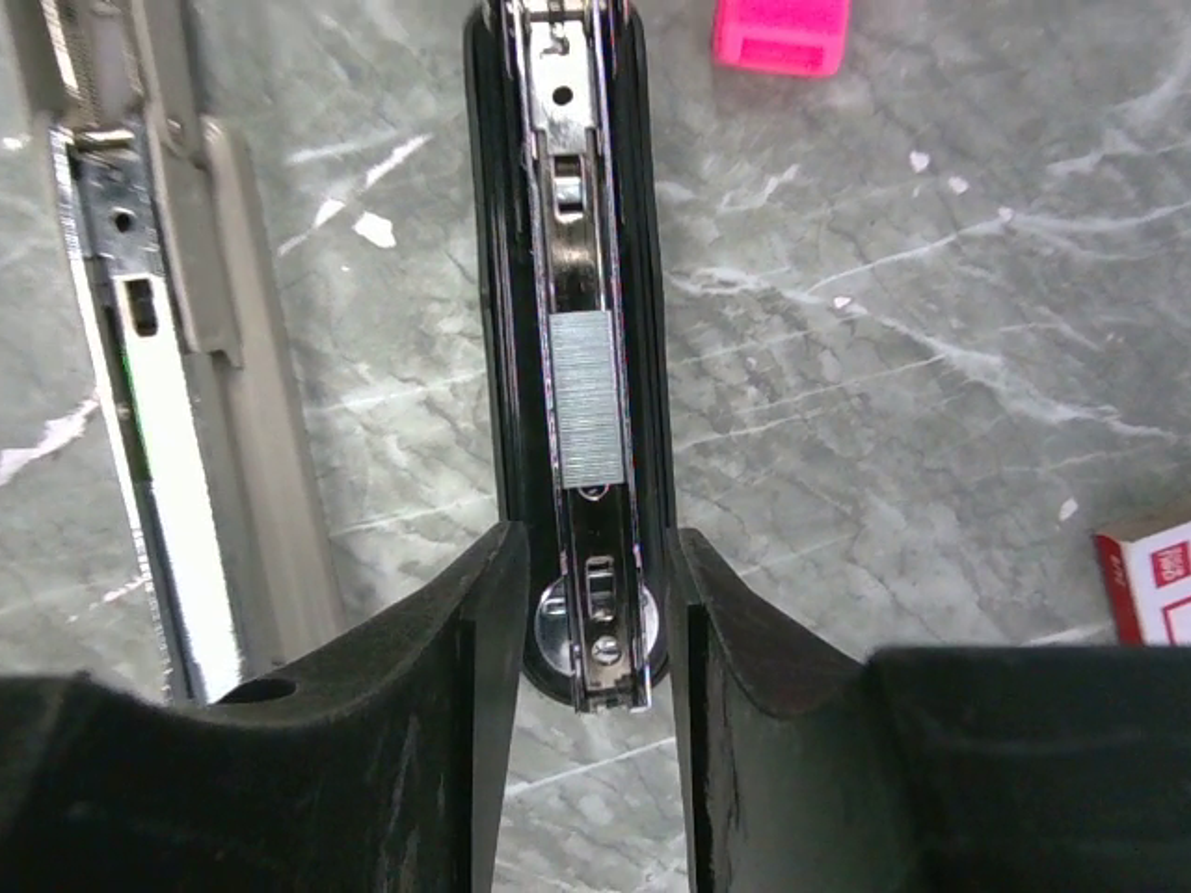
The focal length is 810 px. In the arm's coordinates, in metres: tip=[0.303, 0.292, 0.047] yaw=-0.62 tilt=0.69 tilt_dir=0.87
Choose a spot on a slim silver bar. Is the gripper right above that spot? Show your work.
Slim silver bar: pixel (151, 168)
Where the gripper would land: (595, 522)
Offset right in the image ≈ -0.082 m
Offset up in the image ≈ 0.068 m
Image right, in the arm's axes = (cos(yaw), sin(yaw)) = (cos(-0.62), sin(-0.62)) = (0.814, -0.581)
Image up, in the arm's axes = (-sin(yaw), cos(yaw)) = (0.581, 0.814)
Move = offset right × image right + offset up × image up = -0.082 × (0.814, -0.581) + 0.068 × (0.581, 0.814) = (-0.027, 0.103) m
New position = tip + move = (0.303, 0.292) + (-0.027, 0.103) = (0.276, 0.395) m
Length of the move = √((-0.027)² + 0.103²) = 0.106 m
Lined up (within 0.02 m)? 0.106 ≥ 0.02, so no
